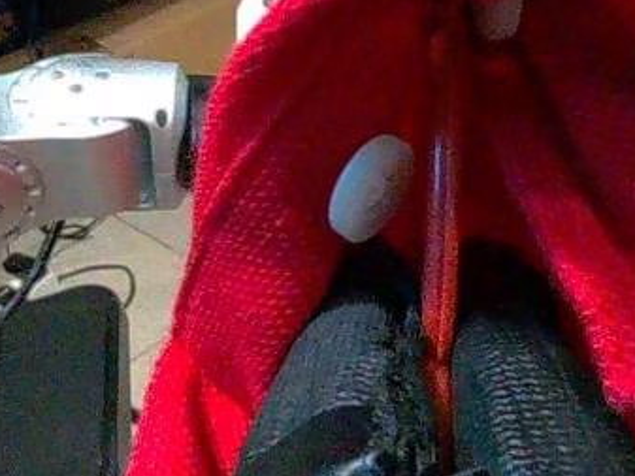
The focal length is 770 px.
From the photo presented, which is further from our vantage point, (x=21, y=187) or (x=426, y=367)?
(x=21, y=187)

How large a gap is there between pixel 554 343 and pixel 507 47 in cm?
2.8

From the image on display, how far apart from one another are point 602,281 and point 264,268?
0.106 feet

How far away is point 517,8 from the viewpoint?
0.217 feet

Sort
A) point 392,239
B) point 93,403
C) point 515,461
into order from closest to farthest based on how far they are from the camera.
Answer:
point 515,461, point 392,239, point 93,403

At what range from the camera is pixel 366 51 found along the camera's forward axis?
69 millimetres

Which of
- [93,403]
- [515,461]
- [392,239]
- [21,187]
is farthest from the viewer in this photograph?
[93,403]

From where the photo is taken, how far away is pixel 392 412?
6.3 centimetres

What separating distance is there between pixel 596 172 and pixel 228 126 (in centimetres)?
3.4

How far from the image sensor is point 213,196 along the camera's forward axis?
0.075 meters

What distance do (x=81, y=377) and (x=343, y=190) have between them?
85.2 cm

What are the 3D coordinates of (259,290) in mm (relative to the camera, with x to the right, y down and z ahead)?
(-6, 5, 79)

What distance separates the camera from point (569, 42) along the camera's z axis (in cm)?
6.7

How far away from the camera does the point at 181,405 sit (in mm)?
89

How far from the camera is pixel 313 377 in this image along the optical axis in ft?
0.226

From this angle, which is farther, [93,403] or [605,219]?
[93,403]

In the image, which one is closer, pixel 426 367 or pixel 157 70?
pixel 426 367

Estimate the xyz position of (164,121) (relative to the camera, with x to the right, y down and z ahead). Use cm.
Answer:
(-5.6, -4.3, 28.1)

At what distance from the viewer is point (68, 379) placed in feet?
2.855

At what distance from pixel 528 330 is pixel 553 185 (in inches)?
0.54

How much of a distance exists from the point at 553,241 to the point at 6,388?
0.901 meters

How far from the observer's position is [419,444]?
0.204 feet

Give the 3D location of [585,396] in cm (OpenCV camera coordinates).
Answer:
(2.2, 1.3, 6.3)
